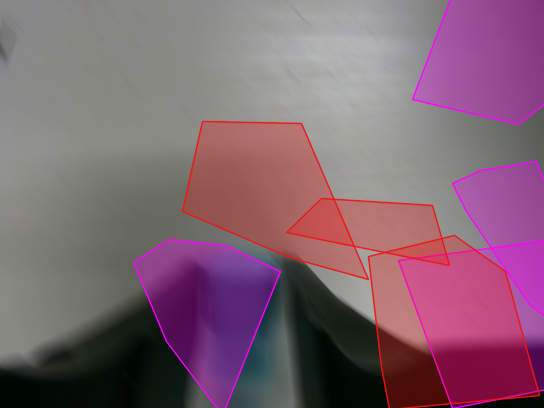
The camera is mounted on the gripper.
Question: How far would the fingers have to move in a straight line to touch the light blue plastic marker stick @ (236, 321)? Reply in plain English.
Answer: Roughly 18 mm.

